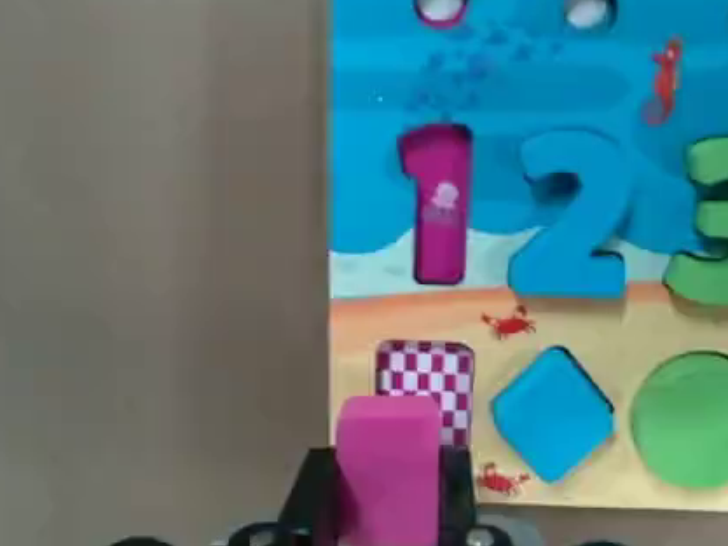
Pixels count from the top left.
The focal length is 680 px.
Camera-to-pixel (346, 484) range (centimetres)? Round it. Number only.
15
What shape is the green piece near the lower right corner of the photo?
A circle
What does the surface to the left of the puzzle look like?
It is a plain, brownish-grey surface with nothing on it.
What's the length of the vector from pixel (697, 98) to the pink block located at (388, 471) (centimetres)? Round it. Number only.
11
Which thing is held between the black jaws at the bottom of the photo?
A pink block is held between the black jaws.
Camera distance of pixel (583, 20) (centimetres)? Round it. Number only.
15
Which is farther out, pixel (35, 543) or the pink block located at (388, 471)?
pixel (35, 543)
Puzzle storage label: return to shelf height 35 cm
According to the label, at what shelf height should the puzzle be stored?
The puzzle should be stored at a shelf height of 35 cm.
